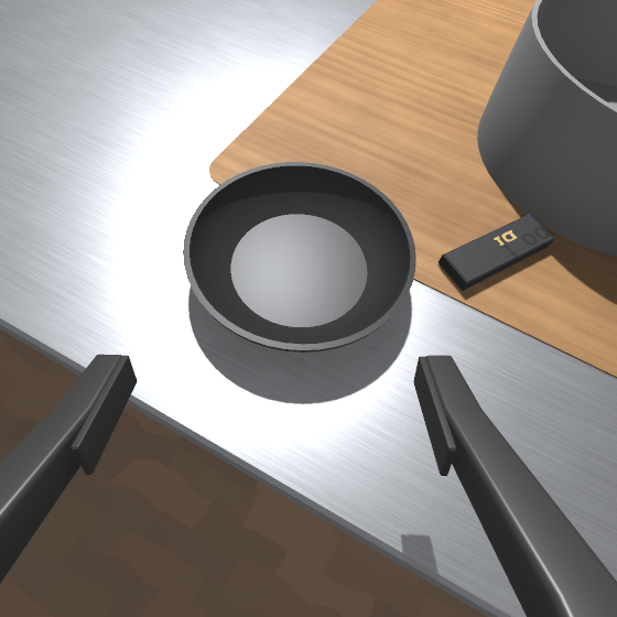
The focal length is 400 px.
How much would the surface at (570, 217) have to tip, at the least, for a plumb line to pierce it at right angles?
88 degrees.

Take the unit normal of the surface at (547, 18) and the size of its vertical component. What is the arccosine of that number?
90 degrees.

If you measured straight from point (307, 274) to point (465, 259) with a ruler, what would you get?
0.076m.

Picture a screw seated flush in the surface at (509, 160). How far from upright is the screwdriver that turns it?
88 degrees.

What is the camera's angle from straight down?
29 degrees.

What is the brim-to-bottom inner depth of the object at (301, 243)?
0.018m.

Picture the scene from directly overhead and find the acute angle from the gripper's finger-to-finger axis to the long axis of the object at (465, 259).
30 degrees.

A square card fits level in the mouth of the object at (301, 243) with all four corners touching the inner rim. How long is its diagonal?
0.096m.

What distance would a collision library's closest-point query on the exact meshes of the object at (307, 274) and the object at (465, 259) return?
0.021m.

